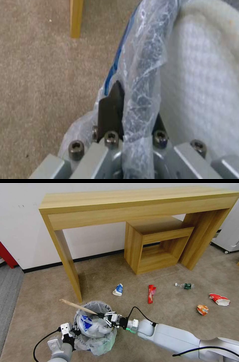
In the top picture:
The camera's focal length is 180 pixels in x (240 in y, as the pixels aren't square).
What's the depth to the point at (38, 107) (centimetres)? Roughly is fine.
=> 37 centimetres
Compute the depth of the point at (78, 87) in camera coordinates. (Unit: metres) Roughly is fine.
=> 0.42 metres
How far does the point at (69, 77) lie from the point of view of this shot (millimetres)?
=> 426 millimetres
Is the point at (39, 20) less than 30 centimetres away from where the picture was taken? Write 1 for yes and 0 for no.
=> 0
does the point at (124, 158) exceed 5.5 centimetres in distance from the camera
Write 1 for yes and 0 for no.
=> 1
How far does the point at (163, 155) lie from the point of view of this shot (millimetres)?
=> 99 millimetres
